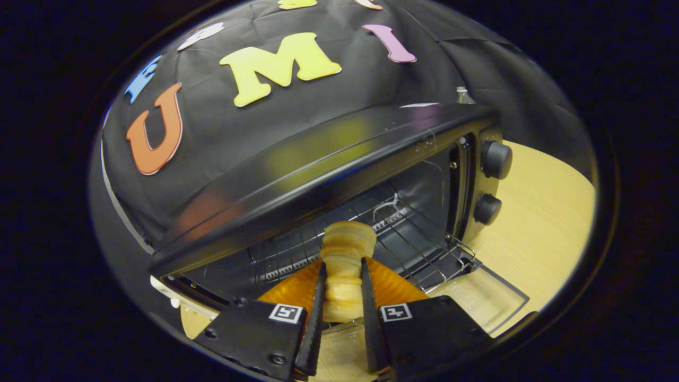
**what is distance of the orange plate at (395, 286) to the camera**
It's 9.1 cm away.

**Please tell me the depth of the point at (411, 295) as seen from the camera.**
Close to 7.9 cm.

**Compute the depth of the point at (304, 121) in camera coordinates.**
The camera is 40.2 cm from the point at (304, 121).

